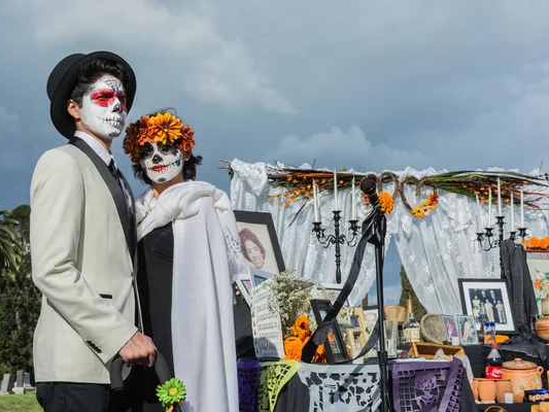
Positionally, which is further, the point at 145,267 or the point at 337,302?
the point at 337,302

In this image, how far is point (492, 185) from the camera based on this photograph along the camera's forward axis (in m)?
9.88

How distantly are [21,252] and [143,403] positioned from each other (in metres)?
25.6

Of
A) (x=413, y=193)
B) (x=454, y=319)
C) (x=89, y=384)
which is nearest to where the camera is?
(x=89, y=384)

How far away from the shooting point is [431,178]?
9.82 meters

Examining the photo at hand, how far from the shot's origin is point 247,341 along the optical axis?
3820mm

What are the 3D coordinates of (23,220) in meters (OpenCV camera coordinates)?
(-11.26, 0.67, 30.75)

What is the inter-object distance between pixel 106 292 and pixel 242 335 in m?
2.17

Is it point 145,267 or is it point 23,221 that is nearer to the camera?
point 145,267

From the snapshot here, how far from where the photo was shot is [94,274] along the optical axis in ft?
6.05

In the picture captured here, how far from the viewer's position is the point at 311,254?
370 inches

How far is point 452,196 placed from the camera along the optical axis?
33.0 ft

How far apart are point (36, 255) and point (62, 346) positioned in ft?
0.80

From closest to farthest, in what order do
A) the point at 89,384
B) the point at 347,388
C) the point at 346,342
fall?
the point at 89,384, the point at 347,388, the point at 346,342

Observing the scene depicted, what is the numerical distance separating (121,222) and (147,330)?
38 cm

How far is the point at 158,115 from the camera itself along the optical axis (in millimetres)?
2635

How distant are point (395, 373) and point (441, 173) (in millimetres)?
7152

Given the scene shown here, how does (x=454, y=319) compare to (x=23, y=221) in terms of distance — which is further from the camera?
(x=23, y=221)

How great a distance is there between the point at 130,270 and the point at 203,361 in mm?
447

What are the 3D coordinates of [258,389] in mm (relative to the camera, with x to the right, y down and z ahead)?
(-79, 882, 3282)

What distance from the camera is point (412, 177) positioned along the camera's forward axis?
9.75 meters

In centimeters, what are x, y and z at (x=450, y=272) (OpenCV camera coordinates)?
(251, 95, 973)

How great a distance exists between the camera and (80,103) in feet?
6.88
